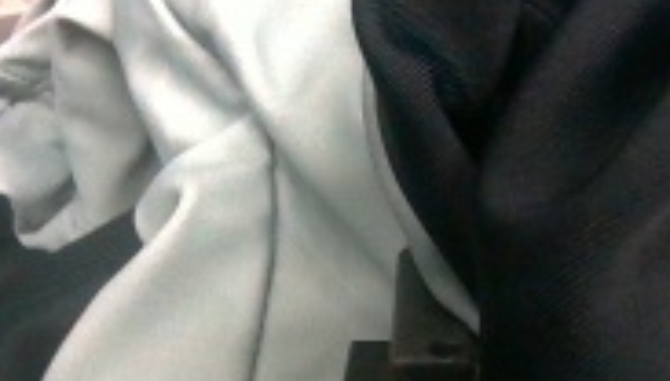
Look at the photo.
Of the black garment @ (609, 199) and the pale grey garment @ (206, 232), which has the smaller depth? The black garment.
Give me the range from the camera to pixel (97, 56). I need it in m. ~0.170 meters.
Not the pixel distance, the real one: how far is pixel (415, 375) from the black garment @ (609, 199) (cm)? ~2.9 centimeters.
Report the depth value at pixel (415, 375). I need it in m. ~0.082 meters.
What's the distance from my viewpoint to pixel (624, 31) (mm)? ~74 millimeters.
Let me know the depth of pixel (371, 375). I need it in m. ~0.087 meters.
